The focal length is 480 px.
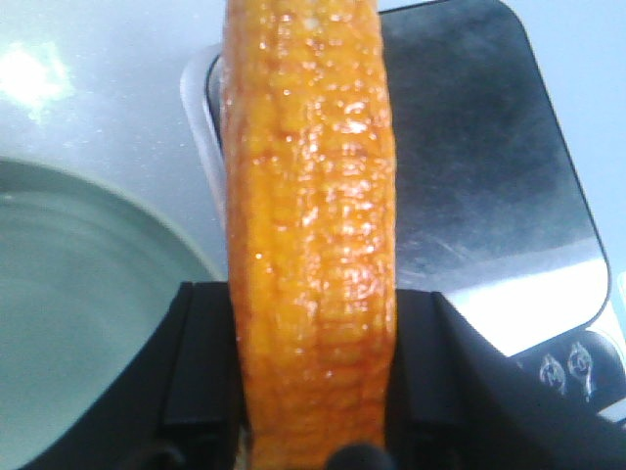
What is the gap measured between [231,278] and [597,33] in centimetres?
26.1

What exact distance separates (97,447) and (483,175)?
0.16 metres

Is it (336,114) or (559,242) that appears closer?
(336,114)

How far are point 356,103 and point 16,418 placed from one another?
159 mm

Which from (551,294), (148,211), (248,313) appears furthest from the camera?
(551,294)

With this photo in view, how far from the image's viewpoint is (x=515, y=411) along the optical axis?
7.0 cm

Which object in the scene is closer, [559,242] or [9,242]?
[9,242]

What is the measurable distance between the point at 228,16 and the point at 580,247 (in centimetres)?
16.4

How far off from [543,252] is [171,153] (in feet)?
0.50

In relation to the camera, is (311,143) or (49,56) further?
(49,56)

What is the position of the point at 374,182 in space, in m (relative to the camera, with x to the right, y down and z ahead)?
(0.012, -0.006, 0.093)

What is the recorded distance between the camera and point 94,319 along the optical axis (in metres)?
0.17

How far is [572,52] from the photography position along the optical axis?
0.834ft

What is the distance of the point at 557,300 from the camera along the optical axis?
185 millimetres

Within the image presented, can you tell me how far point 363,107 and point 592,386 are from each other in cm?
17.3

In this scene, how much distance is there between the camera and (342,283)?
88 mm

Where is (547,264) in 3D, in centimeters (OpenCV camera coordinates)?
(9.0, 2.0, 18.7)

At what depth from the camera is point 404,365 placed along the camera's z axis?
0.290 ft

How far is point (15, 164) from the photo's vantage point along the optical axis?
6.23 inches

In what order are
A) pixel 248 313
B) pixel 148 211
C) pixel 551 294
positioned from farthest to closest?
pixel 551 294, pixel 148 211, pixel 248 313

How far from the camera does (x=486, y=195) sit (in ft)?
0.61

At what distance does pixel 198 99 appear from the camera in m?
0.17

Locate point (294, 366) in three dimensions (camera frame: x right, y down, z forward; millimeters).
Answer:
(-3, 28, 87)
